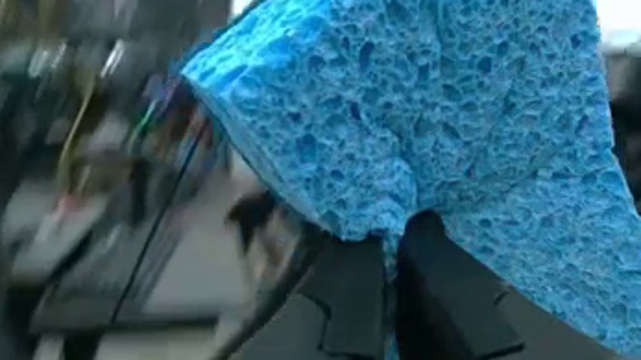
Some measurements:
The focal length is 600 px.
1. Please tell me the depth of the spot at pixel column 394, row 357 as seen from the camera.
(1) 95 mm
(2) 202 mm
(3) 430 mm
(1) 95 mm
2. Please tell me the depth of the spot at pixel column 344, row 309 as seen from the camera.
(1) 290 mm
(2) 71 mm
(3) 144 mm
(2) 71 mm
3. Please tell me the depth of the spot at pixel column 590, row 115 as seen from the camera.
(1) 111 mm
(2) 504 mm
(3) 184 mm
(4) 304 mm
(1) 111 mm
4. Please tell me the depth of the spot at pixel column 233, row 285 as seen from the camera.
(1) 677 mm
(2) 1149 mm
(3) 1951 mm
(2) 1149 mm
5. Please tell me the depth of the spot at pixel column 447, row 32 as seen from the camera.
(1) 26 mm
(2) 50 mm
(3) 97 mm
(3) 97 mm
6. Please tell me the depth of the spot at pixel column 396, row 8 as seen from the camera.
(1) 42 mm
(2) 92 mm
(2) 92 mm
